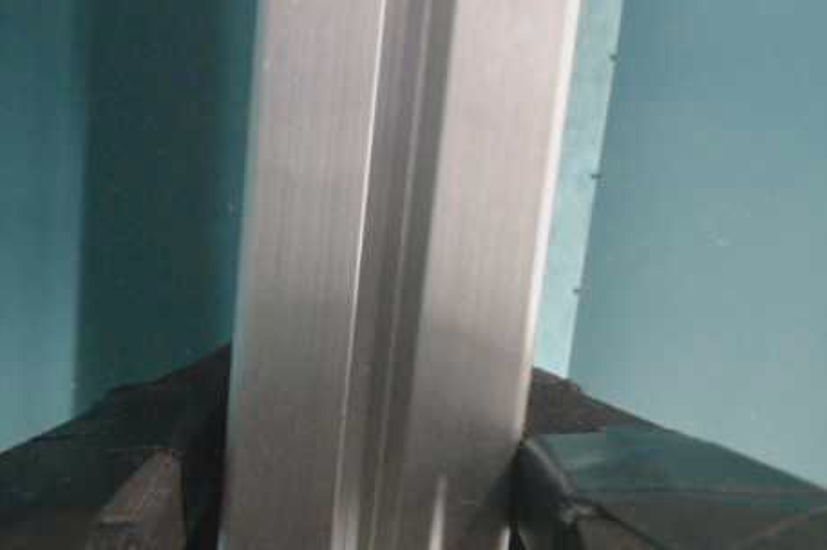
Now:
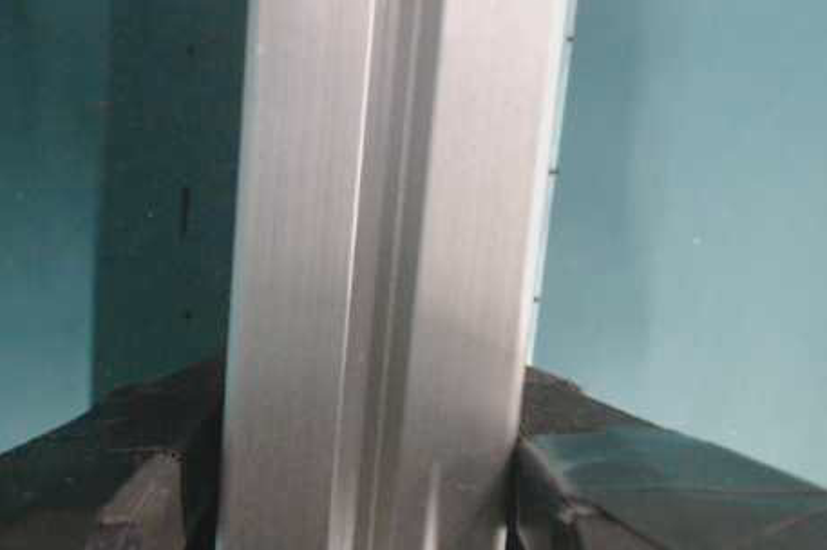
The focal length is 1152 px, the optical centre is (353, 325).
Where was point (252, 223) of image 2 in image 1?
moved
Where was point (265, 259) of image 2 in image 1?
moved
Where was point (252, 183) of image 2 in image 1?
moved
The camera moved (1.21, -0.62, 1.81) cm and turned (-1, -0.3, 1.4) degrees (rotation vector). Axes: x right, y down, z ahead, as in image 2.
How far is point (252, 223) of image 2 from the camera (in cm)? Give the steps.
Same point in image 1: it moved, so can't triangulate
Depth by eye ≈ 10.6 cm
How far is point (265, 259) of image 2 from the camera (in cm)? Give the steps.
Same point in image 1: it moved, so can't triangulate
Depth by eye ≈ 10.6 cm
